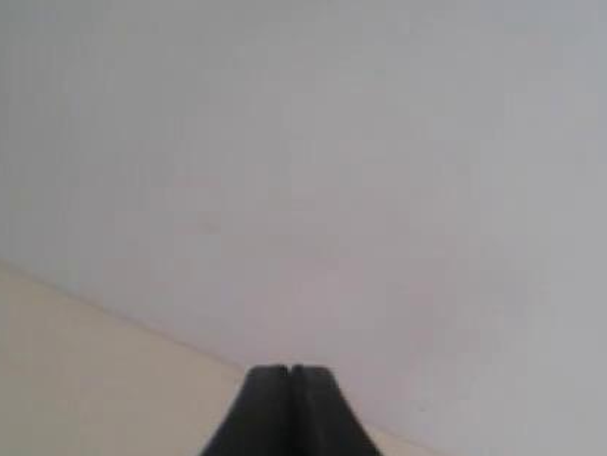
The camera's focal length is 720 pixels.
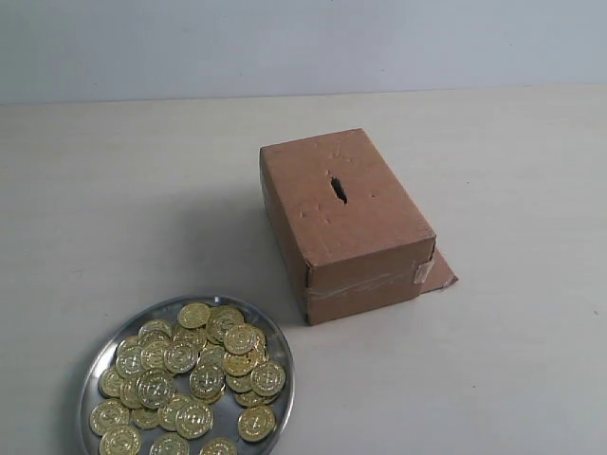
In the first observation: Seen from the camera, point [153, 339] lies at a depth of 732 mm.
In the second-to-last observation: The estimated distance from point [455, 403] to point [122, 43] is 517 mm.
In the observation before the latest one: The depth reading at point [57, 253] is 667 mm.
